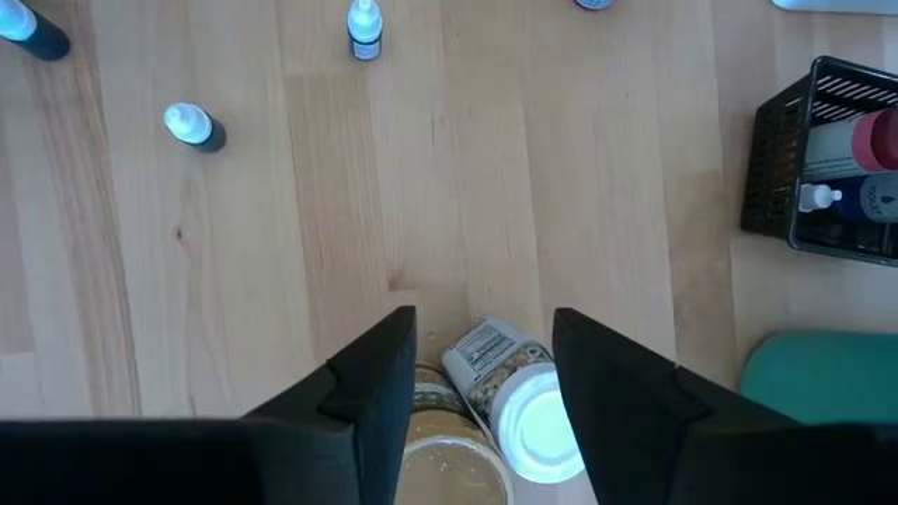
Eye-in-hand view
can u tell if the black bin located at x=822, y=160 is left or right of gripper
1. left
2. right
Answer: 2
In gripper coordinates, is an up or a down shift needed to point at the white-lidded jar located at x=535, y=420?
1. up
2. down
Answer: 2
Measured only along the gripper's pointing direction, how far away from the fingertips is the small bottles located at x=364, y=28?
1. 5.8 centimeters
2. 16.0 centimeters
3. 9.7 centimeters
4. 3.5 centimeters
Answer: 2
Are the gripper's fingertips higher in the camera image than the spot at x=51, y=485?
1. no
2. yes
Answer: 2
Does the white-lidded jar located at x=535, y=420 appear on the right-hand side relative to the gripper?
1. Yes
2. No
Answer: 1
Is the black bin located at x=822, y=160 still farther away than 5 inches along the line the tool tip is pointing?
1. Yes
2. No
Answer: 1
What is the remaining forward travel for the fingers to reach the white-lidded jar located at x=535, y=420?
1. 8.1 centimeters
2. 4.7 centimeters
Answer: 2
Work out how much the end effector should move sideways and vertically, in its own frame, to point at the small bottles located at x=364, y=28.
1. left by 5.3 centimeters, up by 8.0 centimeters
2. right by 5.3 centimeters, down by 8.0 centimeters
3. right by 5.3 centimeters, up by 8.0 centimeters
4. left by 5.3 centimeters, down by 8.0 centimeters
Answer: 1
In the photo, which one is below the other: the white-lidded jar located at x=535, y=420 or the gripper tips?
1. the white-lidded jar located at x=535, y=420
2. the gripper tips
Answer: 1
